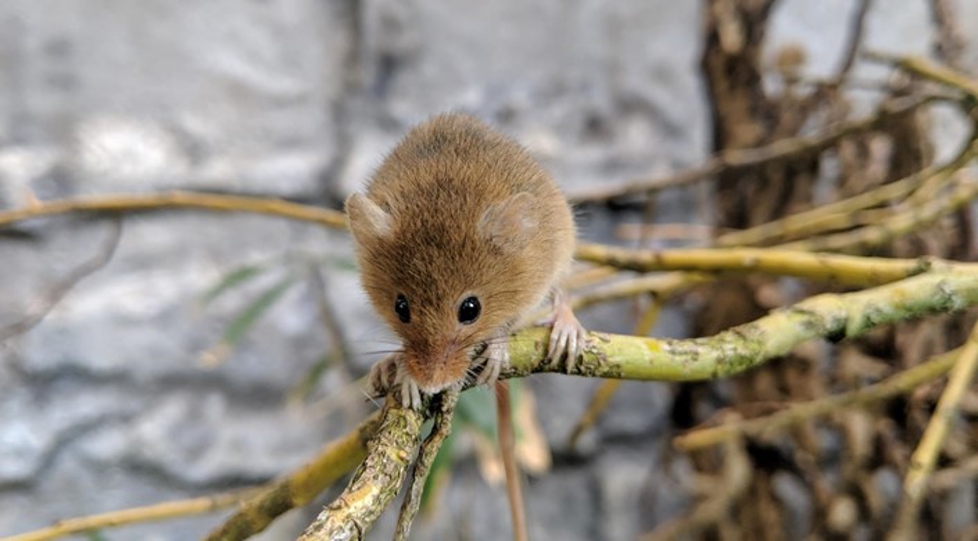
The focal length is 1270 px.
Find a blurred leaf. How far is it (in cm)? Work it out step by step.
Location: (244, 322)
Opposite edges: (204, 364), (290, 276)
Size in the image = √((290 - 204)² + (364 - 276)²) = 123 px
True size ≈ 2.2 cm
Distance = focal length × true size / size in the image = 1270 × 2.2 / 123 = 22.7 cm
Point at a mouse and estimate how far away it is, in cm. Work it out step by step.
Location: (462, 254)
Opposite edges: (459, 384), (462, 113)
Size in the image = √((462 - 459)² + (384 - 113)²) = 271 px
True size ≈ 3.6 cm
Distance = focal length × true size / size in the image = 1270 × 3.6 / 271 = 16.9 cm
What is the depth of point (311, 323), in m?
0.269
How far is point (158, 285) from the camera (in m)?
0.252
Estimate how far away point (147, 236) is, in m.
0.252
